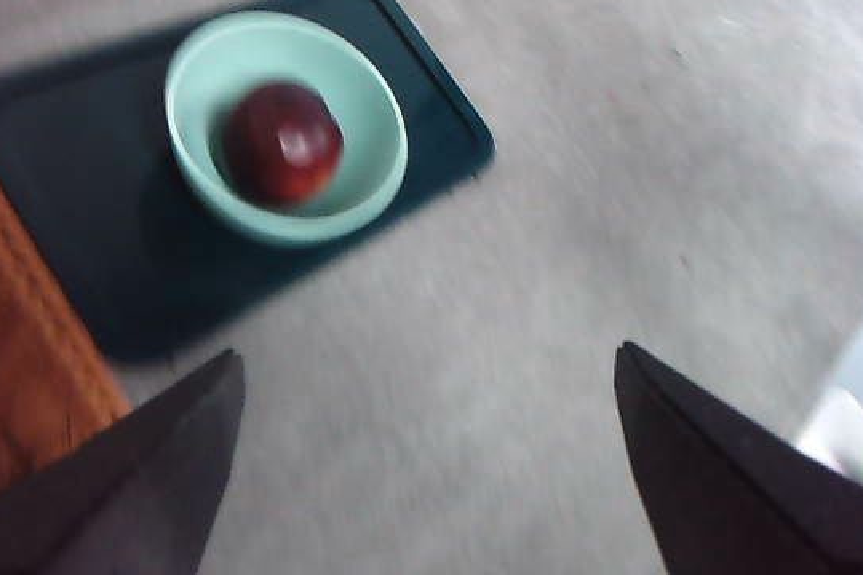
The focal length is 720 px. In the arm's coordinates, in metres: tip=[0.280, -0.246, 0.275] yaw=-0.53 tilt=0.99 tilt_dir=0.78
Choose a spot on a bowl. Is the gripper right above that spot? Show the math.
Bowl: at (374, 98)
Where the gripper would land: (221, 556)
Offset right in the picture ≈ 0.039 m
Offset up in the picture ≈ 0.222 m
Picture right, in the arm's axes = (cos(yaw), sin(yaw)) = (cos(-0.53), sin(-0.53)) = (0.863, -0.506)
Picture up, in the arm's axes = (-sin(yaw), cos(yaw)) = (0.506, 0.863)
Move = offset right × picture right + offset up × picture up = 0.039 × (0.863, -0.506) + 0.222 × (0.506, 0.863) = (0.146, 0.172) m
Target = tip + move = (0.280, -0.246) + (0.146, 0.172) = (0.426, -0.074) m
Length of the move = √(0.146² + 0.172²) = 0.226 m
Lined up (within 0.02 m)? 0.226 ≥ 0.02, so no
